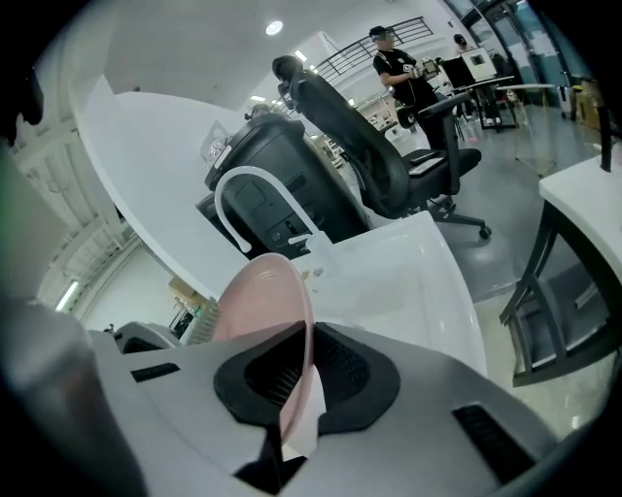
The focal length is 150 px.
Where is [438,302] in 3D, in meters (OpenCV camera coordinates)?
(0.197, 0.087, 0.178)

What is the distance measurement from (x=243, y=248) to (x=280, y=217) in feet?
1.194

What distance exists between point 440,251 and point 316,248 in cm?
25.9

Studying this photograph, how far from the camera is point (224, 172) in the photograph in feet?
1.959

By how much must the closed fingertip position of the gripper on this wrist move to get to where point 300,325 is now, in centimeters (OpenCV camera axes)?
(-0.1, 0.4, -0.8)

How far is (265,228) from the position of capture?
78.4cm

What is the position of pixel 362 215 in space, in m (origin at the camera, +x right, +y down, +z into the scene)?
(0.296, -0.186, 0.819)

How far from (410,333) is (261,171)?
1.586 ft

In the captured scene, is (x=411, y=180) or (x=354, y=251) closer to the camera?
(x=354, y=251)

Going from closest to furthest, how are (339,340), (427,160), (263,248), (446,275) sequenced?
(339,340)
(446,275)
(427,160)
(263,248)

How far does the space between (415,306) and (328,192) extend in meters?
0.559

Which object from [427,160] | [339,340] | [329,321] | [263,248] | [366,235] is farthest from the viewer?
[263,248]

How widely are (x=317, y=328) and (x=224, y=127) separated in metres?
2.179

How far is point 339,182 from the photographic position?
71.7 cm

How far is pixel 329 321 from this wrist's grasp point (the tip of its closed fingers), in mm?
412

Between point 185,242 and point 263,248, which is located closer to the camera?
point 185,242

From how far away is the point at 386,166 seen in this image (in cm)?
47.8

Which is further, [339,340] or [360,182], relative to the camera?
[360,182]

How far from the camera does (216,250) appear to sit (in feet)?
1.938

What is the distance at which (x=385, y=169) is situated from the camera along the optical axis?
0.502 meters

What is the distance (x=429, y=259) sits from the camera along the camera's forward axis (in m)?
0.233

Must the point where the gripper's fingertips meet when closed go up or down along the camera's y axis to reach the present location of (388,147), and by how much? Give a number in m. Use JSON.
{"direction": "up", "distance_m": 0.406}

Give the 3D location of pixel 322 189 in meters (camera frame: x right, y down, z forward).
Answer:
(0.045, -0.260, 0.639)

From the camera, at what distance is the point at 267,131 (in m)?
0.505

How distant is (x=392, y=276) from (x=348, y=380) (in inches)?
11.36

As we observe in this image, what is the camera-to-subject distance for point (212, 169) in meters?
0.548

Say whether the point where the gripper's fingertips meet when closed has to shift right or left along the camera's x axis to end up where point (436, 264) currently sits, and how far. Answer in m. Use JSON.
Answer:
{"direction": "right", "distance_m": 0.230}
